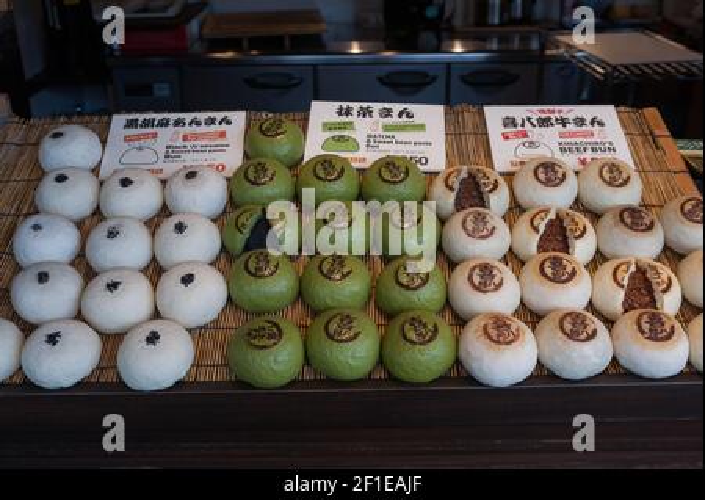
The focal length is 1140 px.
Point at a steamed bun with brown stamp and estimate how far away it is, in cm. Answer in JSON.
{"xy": [635, 287], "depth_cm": 138.9}
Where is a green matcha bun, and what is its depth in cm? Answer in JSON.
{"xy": [257, 232], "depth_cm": 145.3}
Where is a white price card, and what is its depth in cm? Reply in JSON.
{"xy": [555, 135], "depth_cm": 159.7}
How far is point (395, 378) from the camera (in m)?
1.33
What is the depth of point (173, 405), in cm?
132.5
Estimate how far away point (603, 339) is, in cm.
132.0
